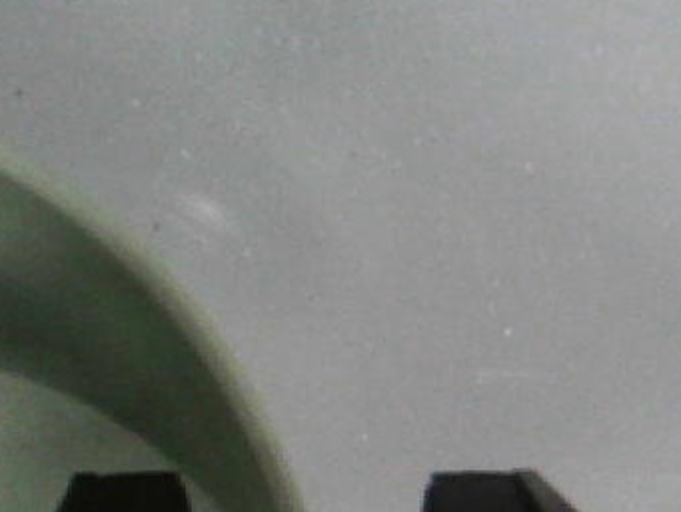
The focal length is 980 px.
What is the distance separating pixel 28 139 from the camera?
0.162 m

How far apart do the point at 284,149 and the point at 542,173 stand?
0.042m

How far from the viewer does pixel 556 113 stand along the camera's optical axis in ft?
0.526

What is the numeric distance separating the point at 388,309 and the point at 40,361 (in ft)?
0.186

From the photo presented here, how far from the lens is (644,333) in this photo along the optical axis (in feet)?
0.524

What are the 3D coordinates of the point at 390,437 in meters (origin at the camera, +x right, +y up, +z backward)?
(0.008, -0.030, -0.161)

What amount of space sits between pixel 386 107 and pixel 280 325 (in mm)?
40

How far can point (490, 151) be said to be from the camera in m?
0.161

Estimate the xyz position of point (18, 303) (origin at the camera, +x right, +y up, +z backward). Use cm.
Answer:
(-5.0, -0.7, -15.2)

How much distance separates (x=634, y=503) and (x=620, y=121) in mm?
61

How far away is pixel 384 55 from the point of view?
0.161 meters

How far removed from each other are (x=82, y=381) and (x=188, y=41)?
58 millimetres

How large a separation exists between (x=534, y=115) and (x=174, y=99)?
0.058m

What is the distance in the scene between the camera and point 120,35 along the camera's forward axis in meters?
0.162

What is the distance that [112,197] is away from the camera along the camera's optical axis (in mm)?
161

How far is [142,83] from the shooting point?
16.2 cm

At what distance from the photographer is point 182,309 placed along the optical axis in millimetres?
157

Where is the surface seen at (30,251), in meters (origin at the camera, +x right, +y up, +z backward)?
(-0.048, 0.001, -0.150)
